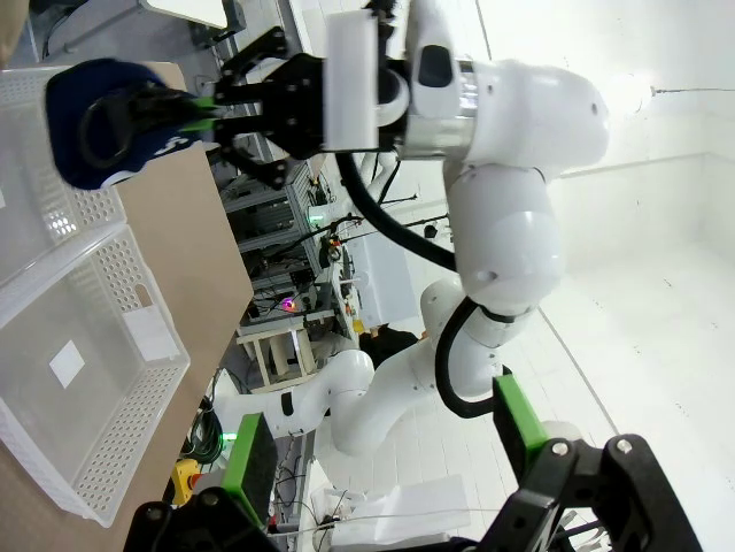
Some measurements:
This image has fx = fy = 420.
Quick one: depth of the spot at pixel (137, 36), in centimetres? Measured from the camera, the spot at pixel (137, 36) is 194.0 centimetres away.
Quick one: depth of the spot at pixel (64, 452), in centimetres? Measured from the camera, the spot at pixel (64, 452) is 33.9 centimetres away.
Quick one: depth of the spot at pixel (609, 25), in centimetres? Measured from the camera, the spot at pixel (609, 25) is 310.0 centimetres away.
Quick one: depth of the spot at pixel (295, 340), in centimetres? Measured from the camera, the spot at pixel (295, 340) is 307.0 centimetres away.
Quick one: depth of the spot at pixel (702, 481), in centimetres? Measured from the camera, the spot at pixel (702, 481) is 194.6 centimetres away.
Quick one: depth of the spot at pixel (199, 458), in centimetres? Measured from the camera, the spot at pixel (199, 458) is 76.7 centimetres away.
